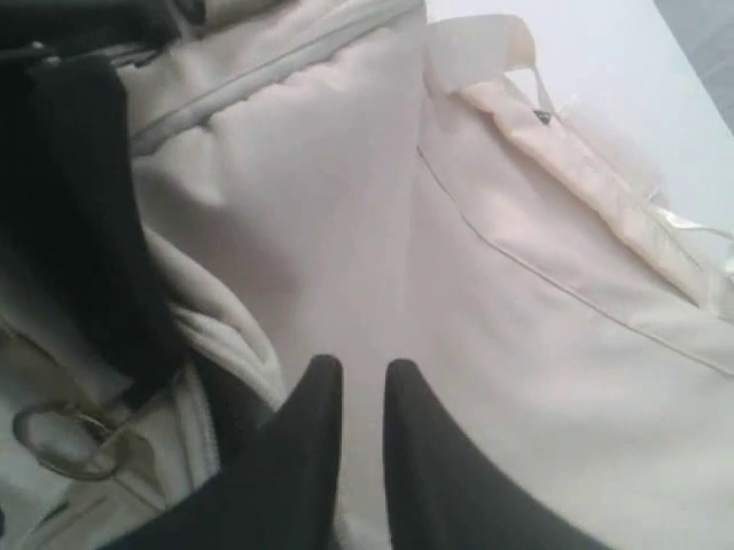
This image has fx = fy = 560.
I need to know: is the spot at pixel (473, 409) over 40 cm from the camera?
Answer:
no
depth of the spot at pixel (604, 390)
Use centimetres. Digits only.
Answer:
27.9
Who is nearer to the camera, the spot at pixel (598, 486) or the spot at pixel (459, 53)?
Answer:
spot at pixel (598, 486)
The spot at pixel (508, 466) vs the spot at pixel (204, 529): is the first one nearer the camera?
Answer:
no
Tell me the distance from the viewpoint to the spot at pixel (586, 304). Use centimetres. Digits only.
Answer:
29.9
